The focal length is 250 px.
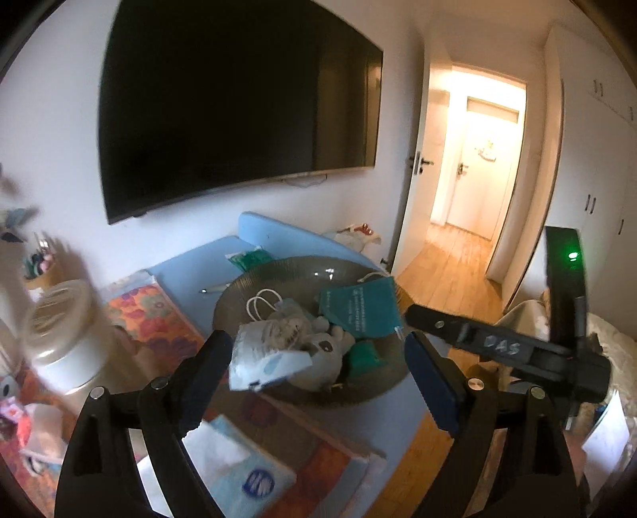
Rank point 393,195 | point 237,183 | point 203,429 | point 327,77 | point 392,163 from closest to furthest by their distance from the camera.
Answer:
point 203,429
point 237,183
point 327,77
point 392,163
point 393,195

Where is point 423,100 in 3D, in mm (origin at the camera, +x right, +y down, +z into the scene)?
(680, -1049, 1179)

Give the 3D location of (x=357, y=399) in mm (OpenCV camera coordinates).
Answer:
(39, 126, 205)

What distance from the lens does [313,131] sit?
59.9 centimetres

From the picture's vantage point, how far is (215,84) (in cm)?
33.4

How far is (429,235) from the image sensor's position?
2.886 meters

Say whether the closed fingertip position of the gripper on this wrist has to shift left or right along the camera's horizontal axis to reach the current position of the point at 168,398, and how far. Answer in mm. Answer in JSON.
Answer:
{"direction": "left", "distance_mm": 50}

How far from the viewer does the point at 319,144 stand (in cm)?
63.9

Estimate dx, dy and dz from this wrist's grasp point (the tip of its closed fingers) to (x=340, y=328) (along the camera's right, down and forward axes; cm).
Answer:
(3.4, 5.0, 19.3)

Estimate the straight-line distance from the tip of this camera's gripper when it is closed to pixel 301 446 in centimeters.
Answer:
16.8

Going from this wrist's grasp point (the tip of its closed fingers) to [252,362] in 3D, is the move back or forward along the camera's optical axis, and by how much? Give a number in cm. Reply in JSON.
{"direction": "forward", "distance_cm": 6.1}

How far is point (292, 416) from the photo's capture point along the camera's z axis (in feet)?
0.774

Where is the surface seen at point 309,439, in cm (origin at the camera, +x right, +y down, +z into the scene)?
(-0.6, 18.2, 21.1)

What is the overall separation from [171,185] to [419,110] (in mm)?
1744

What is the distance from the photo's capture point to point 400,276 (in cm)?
201.8

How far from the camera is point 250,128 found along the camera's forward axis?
445mm

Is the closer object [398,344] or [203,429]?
[203,429]

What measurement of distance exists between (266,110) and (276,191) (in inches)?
11.28

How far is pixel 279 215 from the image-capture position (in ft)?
2.532

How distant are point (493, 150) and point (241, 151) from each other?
361.4 centimetres

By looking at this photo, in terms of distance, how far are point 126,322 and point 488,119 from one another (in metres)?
4.016

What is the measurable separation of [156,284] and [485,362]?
66.03 inches

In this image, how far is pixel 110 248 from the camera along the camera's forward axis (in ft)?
1.228

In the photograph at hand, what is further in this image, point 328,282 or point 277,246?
point 277,246

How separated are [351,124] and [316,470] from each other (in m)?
0.872

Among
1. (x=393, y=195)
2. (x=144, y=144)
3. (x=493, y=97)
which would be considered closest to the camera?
(x=144, y=144)

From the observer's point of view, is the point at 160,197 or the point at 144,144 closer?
the point at 144,144
